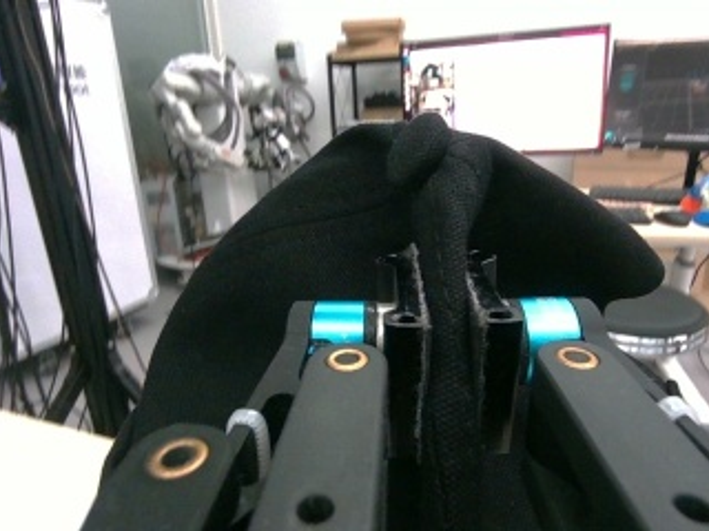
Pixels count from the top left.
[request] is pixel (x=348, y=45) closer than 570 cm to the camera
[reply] yes
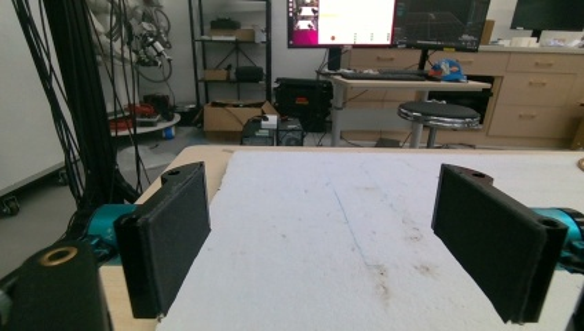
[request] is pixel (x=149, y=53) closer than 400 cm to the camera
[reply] yes
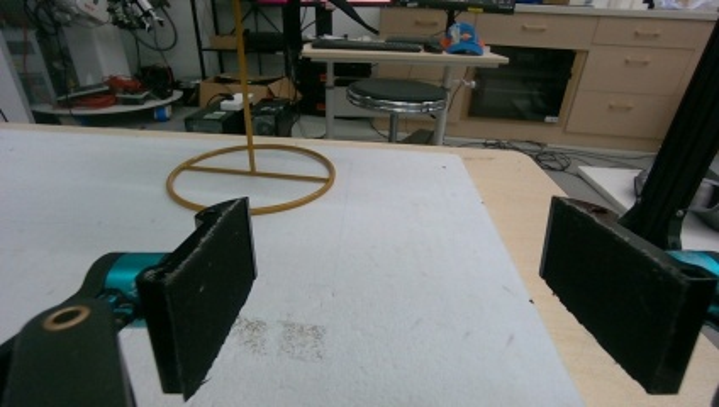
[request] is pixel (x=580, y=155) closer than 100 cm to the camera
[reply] no
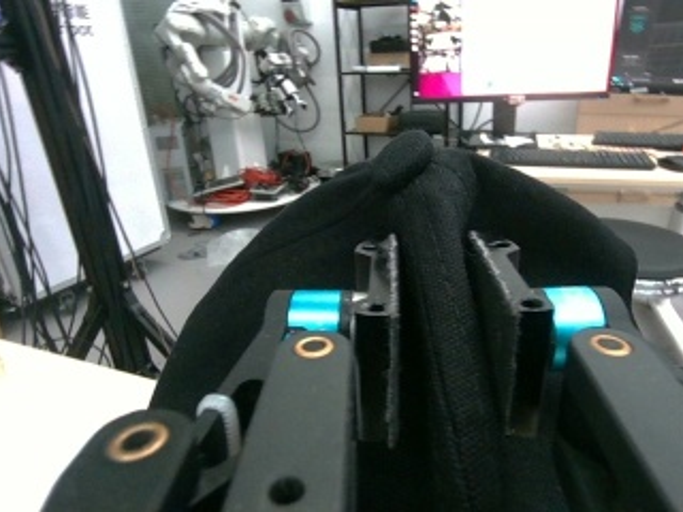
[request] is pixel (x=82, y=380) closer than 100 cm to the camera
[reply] yes
